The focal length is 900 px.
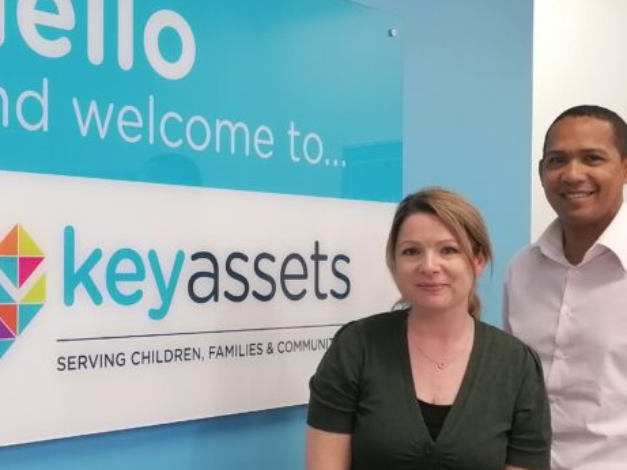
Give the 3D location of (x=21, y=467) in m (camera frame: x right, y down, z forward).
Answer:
(-0.55, 0.44, 1.61)

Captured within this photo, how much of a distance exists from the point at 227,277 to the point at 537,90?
3.07 metres

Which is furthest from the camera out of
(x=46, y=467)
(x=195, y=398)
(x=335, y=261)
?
(x=335, y=261)

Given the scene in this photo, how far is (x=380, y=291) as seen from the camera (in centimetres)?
249

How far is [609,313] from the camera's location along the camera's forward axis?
7.19 ft

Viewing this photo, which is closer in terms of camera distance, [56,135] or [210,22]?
[56,135]

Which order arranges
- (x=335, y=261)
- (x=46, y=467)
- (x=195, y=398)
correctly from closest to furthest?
1. (x=46, y=467)
2. (x=195, y=398)
3. (x=335, y=261)

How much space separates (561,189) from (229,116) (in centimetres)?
80

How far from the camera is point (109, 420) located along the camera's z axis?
1.75m

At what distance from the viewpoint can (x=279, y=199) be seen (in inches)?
85.2

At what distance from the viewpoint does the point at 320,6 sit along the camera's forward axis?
2292 millimetres

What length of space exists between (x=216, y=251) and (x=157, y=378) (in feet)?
1.05

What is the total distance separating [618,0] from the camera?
14.6 ft

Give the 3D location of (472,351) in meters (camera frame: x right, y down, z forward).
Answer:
(0.31, 0.24, 1.88)

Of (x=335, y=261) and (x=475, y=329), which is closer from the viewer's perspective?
(x=475, y=329)

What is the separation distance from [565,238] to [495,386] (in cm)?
62

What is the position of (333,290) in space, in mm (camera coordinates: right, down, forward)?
(47, 142, 2327)

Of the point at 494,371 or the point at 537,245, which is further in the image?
the point at 537,245

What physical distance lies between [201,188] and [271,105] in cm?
31

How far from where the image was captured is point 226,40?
205 cm

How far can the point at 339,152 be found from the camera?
2340mm

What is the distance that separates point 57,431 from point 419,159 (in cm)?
139

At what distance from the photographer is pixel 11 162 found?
5.23 ft
